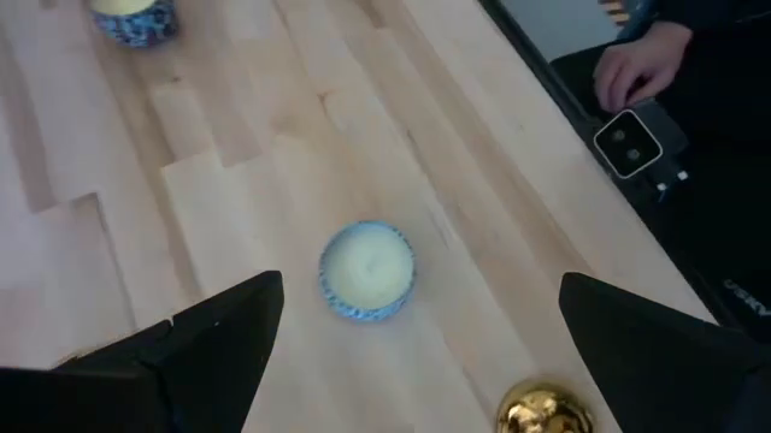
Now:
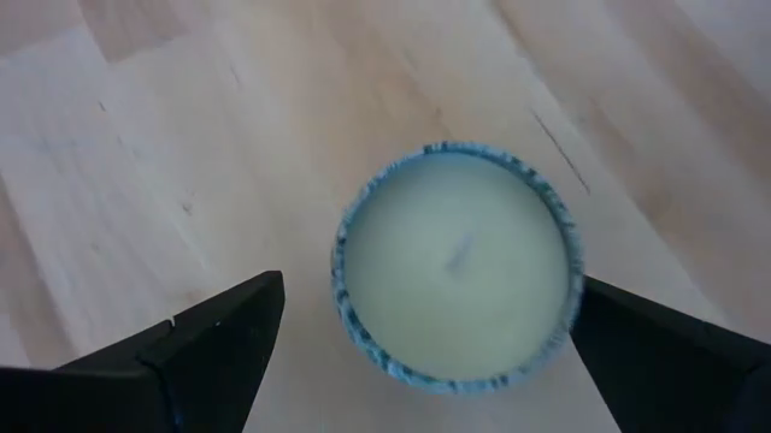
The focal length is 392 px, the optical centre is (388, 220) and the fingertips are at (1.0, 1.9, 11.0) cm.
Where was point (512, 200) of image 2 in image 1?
[392, 242]
